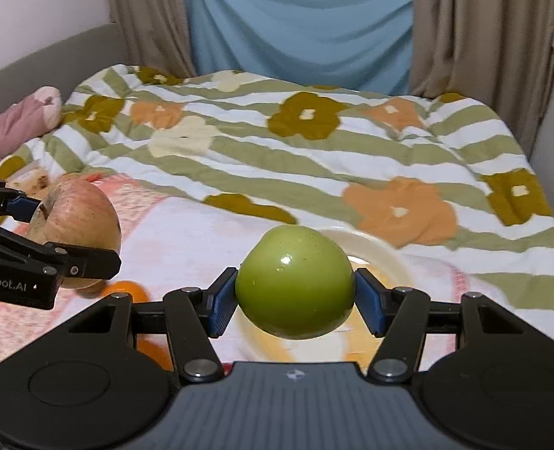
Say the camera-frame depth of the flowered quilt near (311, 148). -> I'd say 89.0 centimetres.
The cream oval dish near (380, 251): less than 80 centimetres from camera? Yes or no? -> Yes
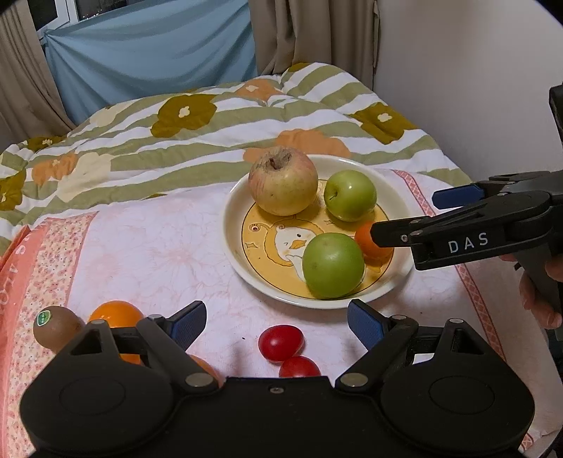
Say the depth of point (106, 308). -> I'd say 18.0 centimetres.
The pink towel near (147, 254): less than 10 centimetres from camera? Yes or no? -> No
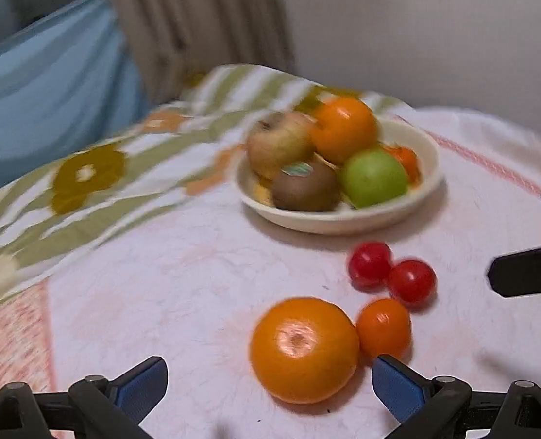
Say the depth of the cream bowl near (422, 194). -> I'd say 25.9 centimetres.
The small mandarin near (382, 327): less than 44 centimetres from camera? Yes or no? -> Yes
